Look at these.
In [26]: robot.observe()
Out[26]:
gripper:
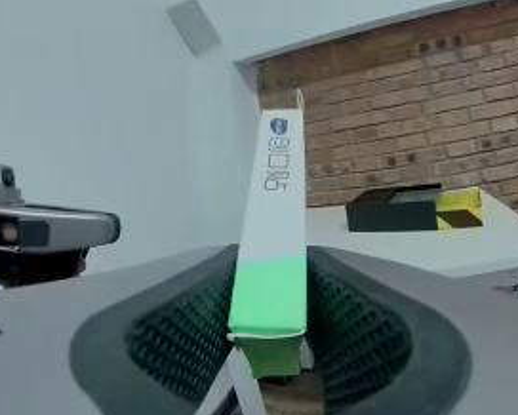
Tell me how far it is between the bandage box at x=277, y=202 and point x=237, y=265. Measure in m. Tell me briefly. My estimate is 0.028 metres.
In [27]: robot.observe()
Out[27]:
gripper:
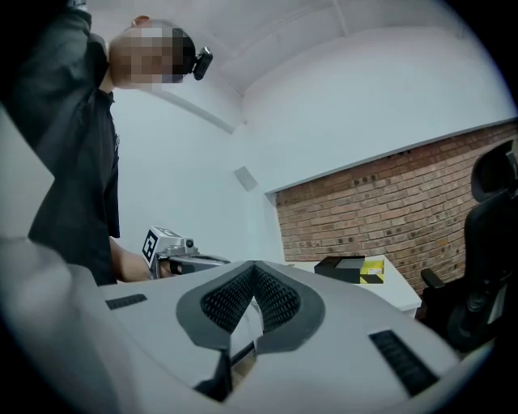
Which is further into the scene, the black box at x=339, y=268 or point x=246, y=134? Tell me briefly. That would be point x=246, y=134.
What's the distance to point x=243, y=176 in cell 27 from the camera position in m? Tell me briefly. It's about 1.089 metres away.
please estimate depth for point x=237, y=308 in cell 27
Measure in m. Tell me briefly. About 0.080 metres.
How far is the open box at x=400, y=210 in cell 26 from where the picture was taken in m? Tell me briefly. I'd estimate 0.736 metres.
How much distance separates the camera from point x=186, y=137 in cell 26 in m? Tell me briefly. It's 1.055 metres away.
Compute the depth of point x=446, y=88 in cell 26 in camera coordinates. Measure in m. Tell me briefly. Approximately 0.886 metres.
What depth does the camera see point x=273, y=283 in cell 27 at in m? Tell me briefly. The depth is 0.081 metres.
